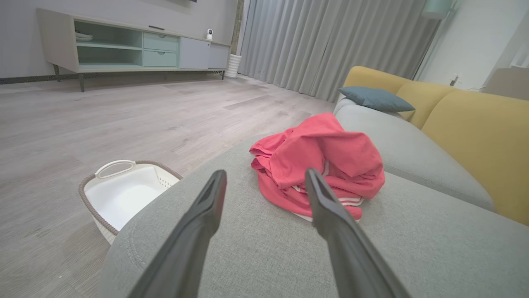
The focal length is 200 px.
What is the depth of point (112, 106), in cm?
136.8
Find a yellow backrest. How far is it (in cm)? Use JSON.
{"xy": [476, 124], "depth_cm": 91.6}
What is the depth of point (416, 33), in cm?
290.1
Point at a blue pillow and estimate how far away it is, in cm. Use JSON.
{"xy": [375, 98], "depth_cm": 161.5}
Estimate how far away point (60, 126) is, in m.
1.017
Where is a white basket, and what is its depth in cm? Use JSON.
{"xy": [116, 193], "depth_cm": 61.5}
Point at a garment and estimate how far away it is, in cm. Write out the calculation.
Position in the image: (315, 145)
Endpoints: (266, 198), (376, 149)
Apparent size = √((376 − 266)² + (198 − 149)²) = 120 px
True size ≈ 19.0 cm
Depth = focal length × true size ÷ apparent size = 200 × 19.0 ÷ 120 = 31.7 cm
